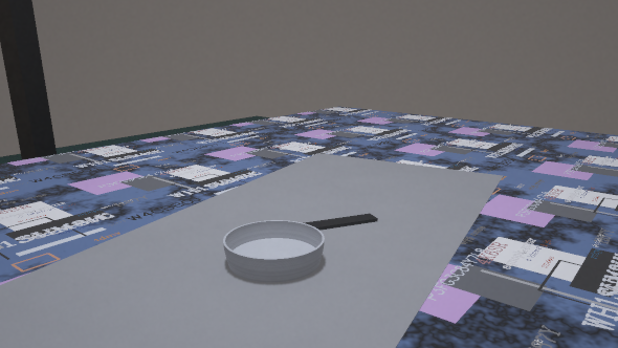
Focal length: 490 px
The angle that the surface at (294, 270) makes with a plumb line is 11°.
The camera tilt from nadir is 75°.
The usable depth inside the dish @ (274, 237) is 0.6 in.
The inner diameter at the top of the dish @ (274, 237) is 3.2 in.
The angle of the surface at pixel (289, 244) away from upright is 89°.
